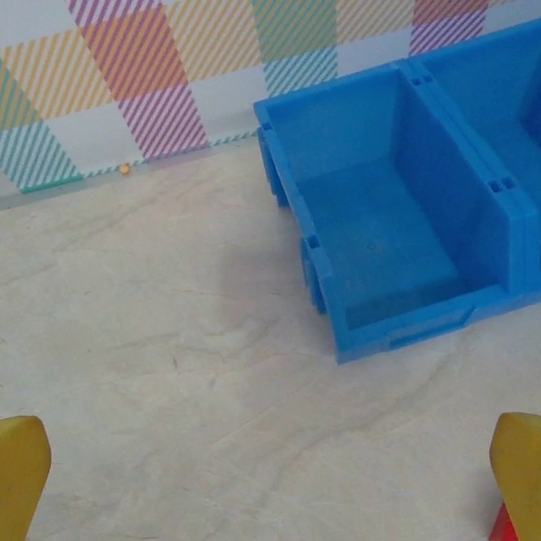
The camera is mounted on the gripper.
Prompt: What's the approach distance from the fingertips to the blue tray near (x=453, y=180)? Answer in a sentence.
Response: Moving straight along its axis, the tool tip reaches the level of the blue tray near (x=453, y=180) after 296 millimetres.

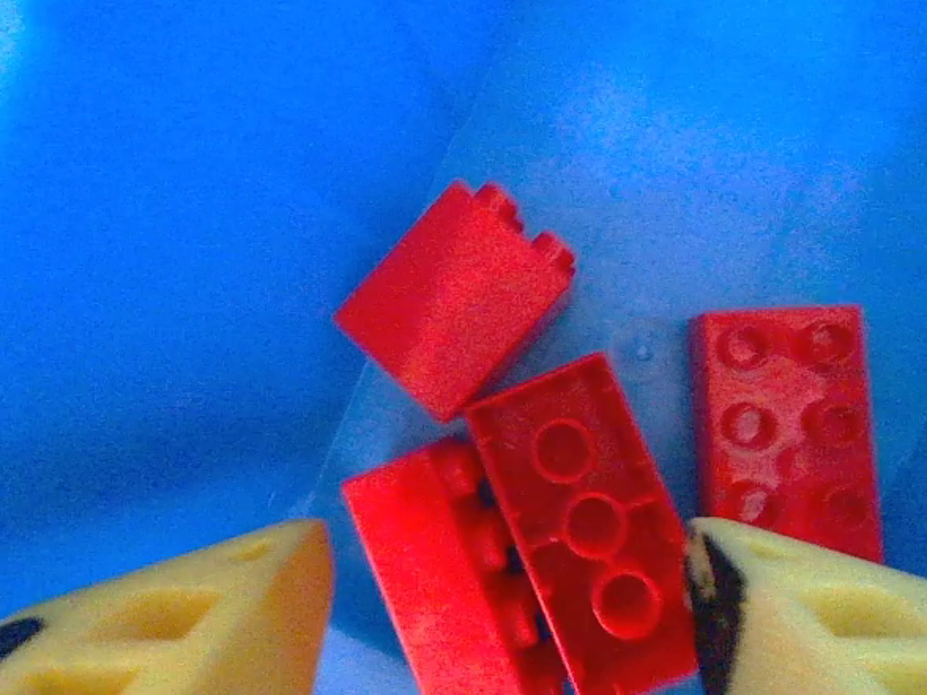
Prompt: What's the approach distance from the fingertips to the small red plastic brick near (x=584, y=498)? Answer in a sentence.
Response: Moving straight along its axis, the tool tip reaches the level of the small red plastic brick near (x=584, y=498) after 28 millimetres.

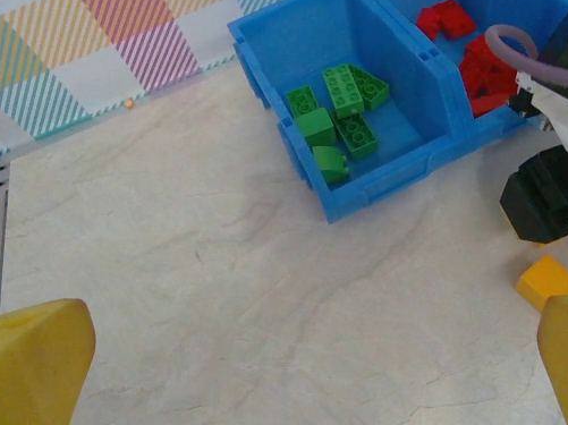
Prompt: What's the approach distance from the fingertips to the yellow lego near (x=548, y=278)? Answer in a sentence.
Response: Moving straight along its axis, the tool tip reaches the level of the yellow lego near (x=548, y=278) after 210 millimetres.

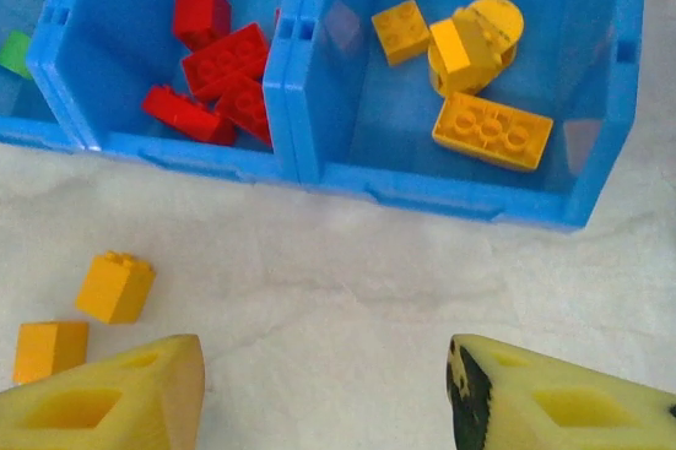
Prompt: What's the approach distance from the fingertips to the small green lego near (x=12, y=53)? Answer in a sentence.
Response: Moving straight along its axis, the tool tip reaches the level of the small green lego near (x=12, y=53) after 329 millimetres.

